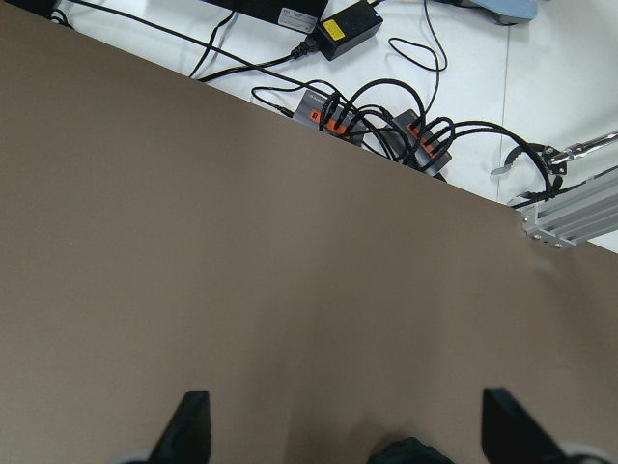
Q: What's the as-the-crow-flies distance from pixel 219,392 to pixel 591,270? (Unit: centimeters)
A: roughly 50.1 centimetres
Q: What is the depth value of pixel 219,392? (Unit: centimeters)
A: 38.9 centimetres or so.
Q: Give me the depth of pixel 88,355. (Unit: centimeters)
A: The depth is 36.7 centimetres.
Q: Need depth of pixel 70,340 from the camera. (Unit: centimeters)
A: Close to 36.6 centimetres.
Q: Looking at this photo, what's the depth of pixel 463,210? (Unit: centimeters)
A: Looks like 55.7 centimetres.
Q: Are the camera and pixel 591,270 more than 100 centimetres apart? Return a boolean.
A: False
